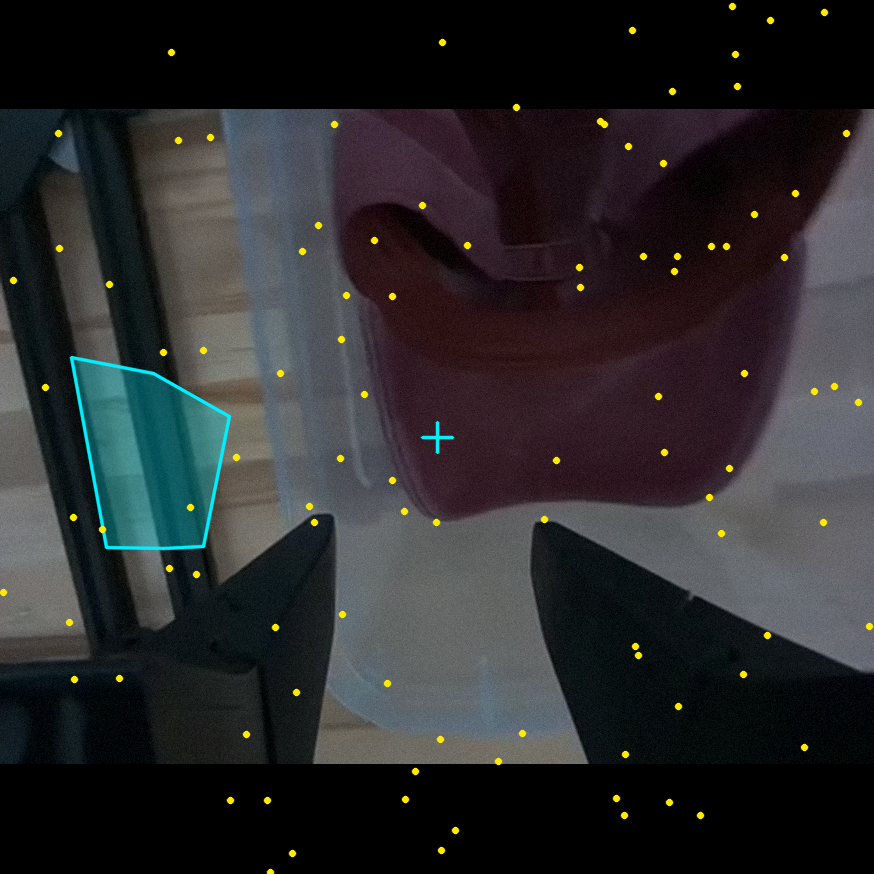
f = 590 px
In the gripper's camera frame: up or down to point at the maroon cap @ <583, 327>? Aiming the end effector at the maroon cap @ <583, 327> requires, in the camera image, a move up.
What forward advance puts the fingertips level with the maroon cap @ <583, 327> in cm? Along the tool axis, the maroon cap @ <583, 327> sits beyond the tool tip by 16.2 cm.
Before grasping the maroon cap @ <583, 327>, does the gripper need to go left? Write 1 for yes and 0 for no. 0
